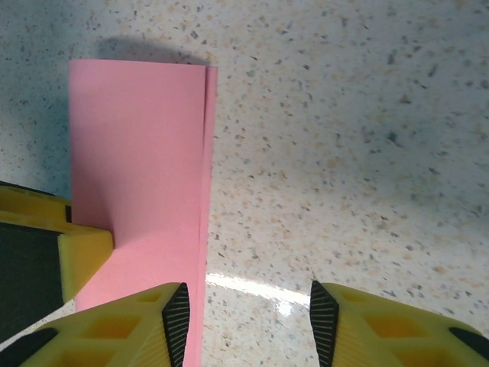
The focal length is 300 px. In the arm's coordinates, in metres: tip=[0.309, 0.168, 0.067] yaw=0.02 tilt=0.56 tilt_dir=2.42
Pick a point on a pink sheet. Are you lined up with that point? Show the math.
Pink sheet: at (141, 116)
Going straight down, the gripper lands at: (300, 246)
Gap right in the picture ≈ -0.086 m
Gap up in the picture ≈ 0.067 m
Picture right, in the arm's axes = (cos(yaw), sin(yaw)) = (cos(0.02), sin(0.02)) = (1.000, 0.020)
Picture up, in the arm's axes = (-sin(yaw), cos(yaw)) = (-0.020, 1.000)
Move = gap right · picture right + gap up · picture up = -0.086 · (1.000, 0.020) + 0.067 · (-0.020, 1.000) = (-0.087, 0.065) m
Target = tip + move = (0.309, 0.168) + (-0.087, 0.065) = (0.222, 0.233) m
Length of the move = √((-0.087)² + 0.065²) = 0.109 m
Lined up (within 0.02 m)? 0.109 ≥ 0.02, so no
